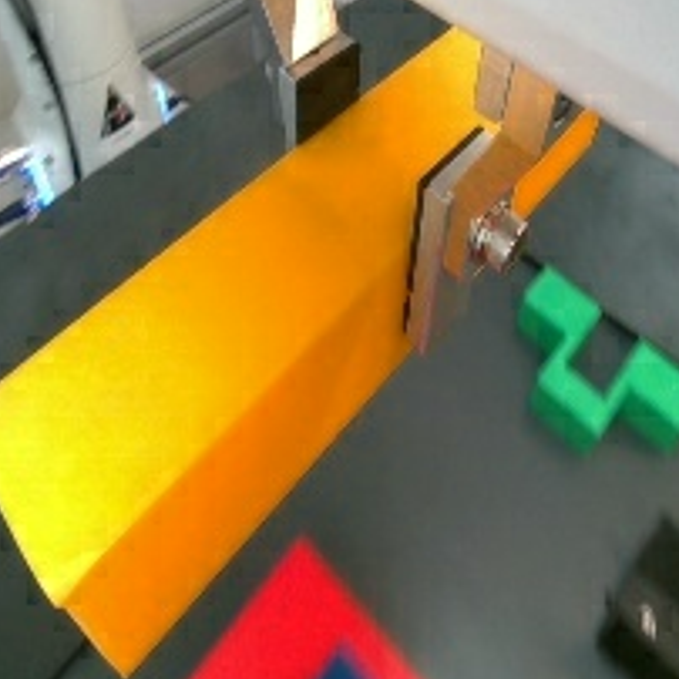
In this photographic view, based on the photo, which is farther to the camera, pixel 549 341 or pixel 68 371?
pixel 549 341

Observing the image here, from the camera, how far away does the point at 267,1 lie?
0.135 metres

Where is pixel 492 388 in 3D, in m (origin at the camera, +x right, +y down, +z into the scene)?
(0.143, 0.034, 0.491)

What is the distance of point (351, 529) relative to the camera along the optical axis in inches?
16.59

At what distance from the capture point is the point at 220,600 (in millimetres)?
393

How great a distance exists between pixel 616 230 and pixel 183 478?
538mm

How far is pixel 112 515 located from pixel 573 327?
473mm

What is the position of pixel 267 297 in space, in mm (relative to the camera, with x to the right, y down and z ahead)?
(-17, -7, 123)

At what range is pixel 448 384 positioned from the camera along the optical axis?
493mm

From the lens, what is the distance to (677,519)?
426mm

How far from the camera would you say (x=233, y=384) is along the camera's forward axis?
0.361ft

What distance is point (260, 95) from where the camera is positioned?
1.480ft

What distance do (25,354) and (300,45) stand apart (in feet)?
0.985

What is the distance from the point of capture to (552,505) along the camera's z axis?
17.02 inches

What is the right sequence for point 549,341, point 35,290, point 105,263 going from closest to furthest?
point 35,290 < point 105,263 < point 549,341

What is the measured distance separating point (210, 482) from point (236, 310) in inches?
1.18

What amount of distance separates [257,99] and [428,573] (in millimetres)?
323

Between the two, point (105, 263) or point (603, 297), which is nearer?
point (105, 263)

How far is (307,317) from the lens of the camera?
0.396ft

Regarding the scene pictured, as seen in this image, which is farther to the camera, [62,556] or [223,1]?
[223,1]

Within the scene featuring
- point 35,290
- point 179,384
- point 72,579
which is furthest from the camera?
point 35,290

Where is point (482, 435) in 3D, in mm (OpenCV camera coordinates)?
(127, 64, 466)

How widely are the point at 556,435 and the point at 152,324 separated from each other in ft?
1.399
